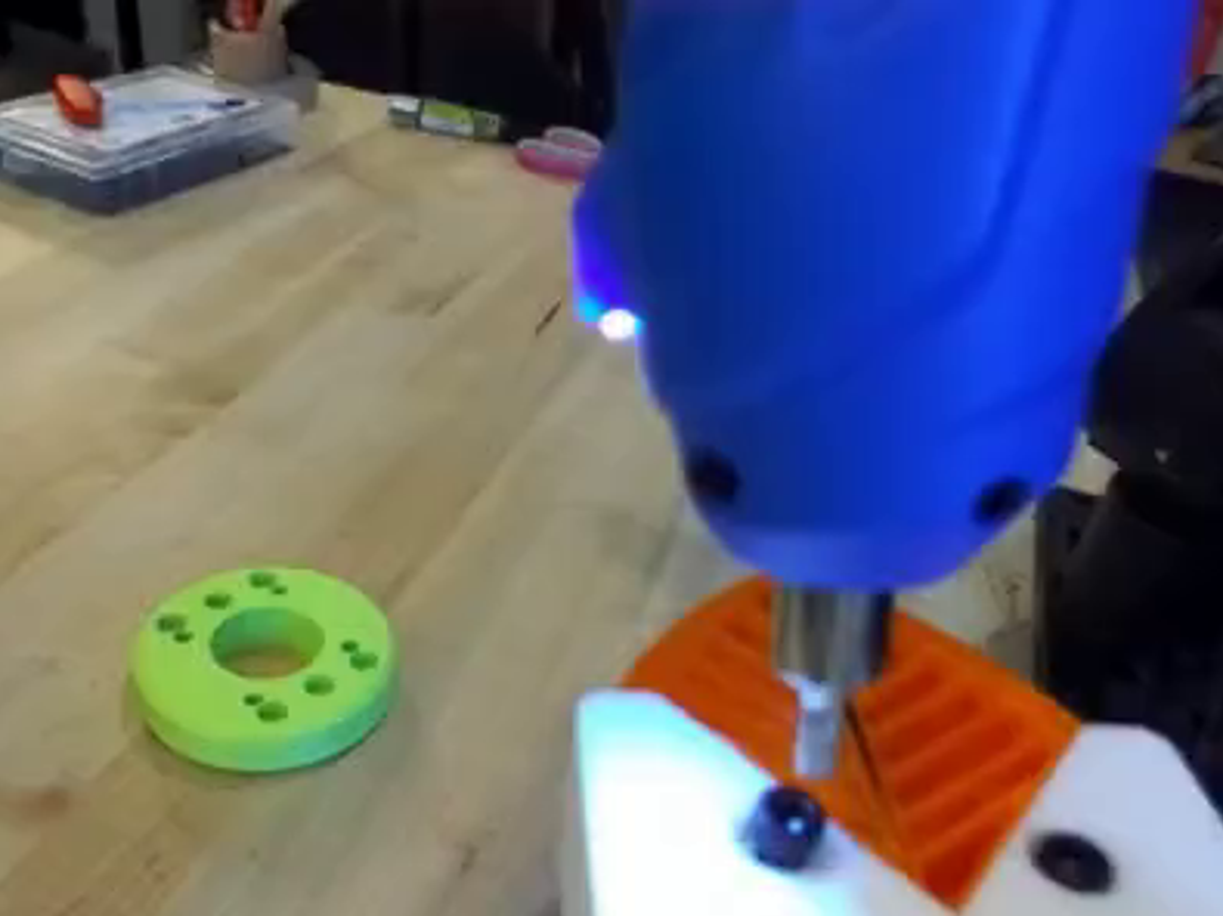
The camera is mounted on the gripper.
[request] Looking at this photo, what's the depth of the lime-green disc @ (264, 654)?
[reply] Roughly 40.4cm.
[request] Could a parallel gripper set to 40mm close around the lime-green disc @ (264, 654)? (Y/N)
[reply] N.
